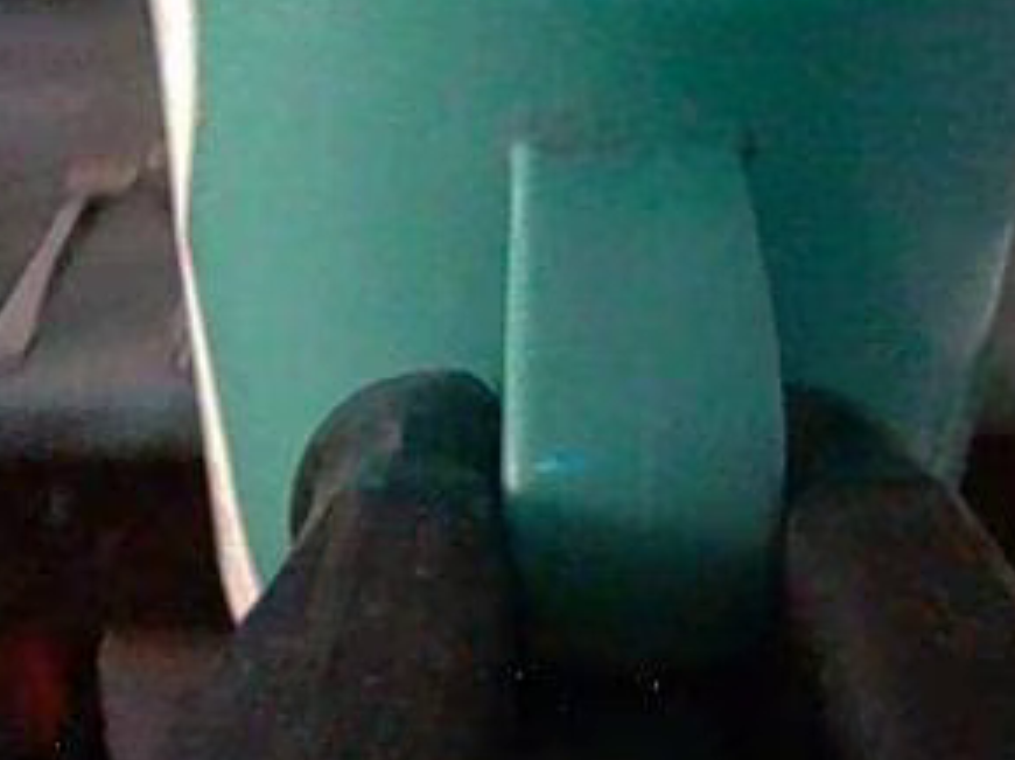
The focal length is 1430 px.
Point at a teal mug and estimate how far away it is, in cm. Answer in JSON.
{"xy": [624, 106], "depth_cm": 8.6}
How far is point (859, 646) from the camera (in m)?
0.065
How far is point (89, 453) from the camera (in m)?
0.366
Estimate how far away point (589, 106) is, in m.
0.087
